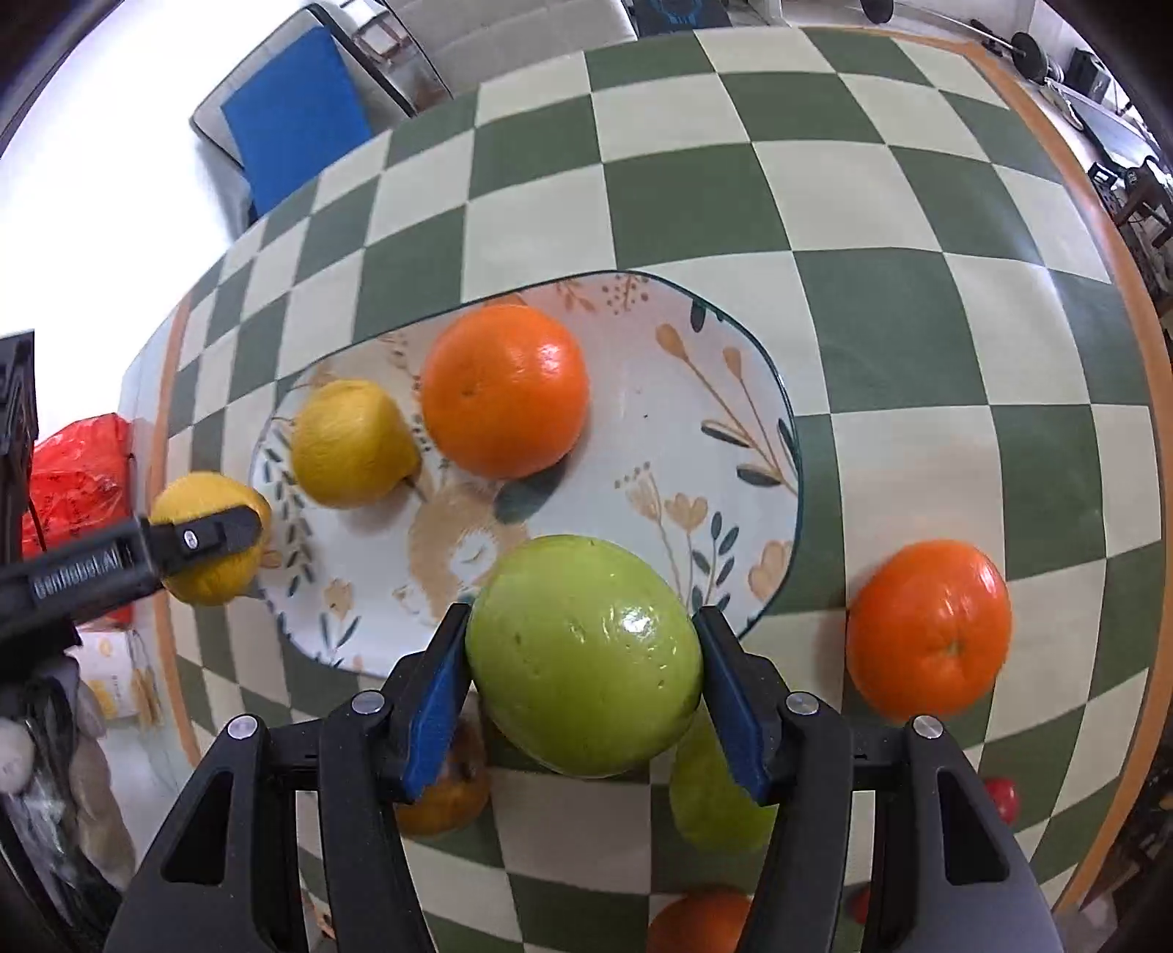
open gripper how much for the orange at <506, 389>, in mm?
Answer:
58
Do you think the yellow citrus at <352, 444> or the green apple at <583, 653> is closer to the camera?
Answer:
green apple
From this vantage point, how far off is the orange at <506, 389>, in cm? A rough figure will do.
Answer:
13
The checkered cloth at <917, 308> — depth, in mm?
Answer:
139
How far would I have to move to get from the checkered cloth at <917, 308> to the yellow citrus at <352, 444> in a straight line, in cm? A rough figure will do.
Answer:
24
